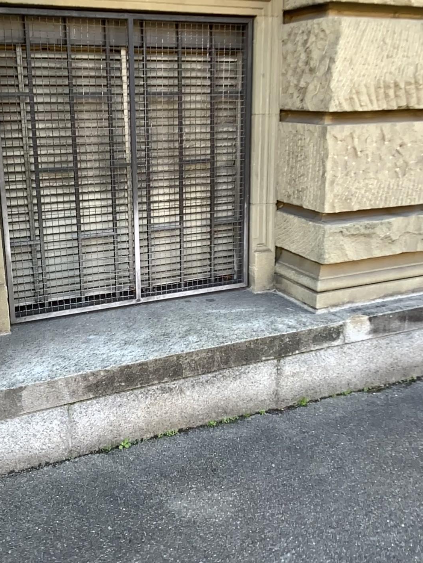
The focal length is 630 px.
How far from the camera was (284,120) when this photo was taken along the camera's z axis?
3.34 m

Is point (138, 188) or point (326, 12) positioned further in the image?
point (138, 188)

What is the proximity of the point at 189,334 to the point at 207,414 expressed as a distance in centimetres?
39

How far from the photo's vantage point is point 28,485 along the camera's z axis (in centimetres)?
259

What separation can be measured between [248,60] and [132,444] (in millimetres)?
2069

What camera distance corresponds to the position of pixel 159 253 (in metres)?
3.59

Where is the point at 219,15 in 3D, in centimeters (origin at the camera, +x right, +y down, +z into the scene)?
(4, -138, 319)

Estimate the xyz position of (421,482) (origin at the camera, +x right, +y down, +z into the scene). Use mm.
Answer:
(870, 832, 2696)

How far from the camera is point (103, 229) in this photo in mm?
3380

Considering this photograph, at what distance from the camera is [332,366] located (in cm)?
334

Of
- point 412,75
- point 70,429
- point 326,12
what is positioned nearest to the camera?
point 70,429

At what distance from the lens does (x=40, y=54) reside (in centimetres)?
293

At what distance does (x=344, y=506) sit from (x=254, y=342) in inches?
34.0

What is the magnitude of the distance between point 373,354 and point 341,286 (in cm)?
40

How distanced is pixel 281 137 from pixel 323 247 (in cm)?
64

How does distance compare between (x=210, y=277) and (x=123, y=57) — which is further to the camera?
(x=210, y=277)

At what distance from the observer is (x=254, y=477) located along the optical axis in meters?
2.71

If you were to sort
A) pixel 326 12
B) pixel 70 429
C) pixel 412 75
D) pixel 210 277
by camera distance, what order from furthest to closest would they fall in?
1. pixel 210 277
2. pixel 412 75
3. pixel 326 12
4. pixel 70 429

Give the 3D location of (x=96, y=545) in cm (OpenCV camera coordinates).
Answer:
(-41, 93, 229)

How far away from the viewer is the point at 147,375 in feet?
9.48

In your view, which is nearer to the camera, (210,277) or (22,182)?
(22,182)

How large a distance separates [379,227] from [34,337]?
1.88m

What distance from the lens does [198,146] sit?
3.49 metres
